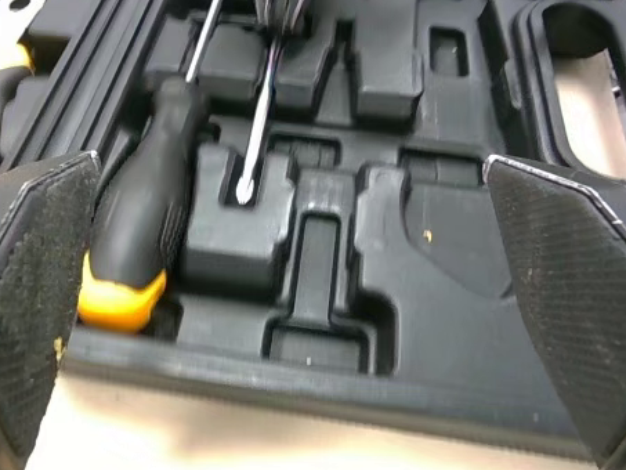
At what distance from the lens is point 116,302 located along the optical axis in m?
0.128

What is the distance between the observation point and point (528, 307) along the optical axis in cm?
9.3

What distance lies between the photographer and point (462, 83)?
0.666 feet

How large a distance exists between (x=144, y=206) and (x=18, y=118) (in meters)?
0.056

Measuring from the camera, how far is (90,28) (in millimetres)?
177

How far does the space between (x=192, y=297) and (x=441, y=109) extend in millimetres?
110

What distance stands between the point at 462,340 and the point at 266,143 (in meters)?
0.086

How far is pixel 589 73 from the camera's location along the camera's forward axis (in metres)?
0.220

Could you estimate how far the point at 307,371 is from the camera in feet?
0.395

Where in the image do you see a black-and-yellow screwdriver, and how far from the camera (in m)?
(149,190), 0.143 m

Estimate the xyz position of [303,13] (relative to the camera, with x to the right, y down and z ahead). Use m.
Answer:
(-0.004, -0.079, 0.189)

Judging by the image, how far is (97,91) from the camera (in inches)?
6.35

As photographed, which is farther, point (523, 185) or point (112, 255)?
point (112, 255)

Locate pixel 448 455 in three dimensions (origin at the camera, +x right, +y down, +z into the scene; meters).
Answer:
(0.036, 0.059, 0.154)

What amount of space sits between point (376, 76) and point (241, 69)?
0.046 metres

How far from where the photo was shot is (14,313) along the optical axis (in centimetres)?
6.5

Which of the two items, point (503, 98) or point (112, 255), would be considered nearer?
point (112, 255)
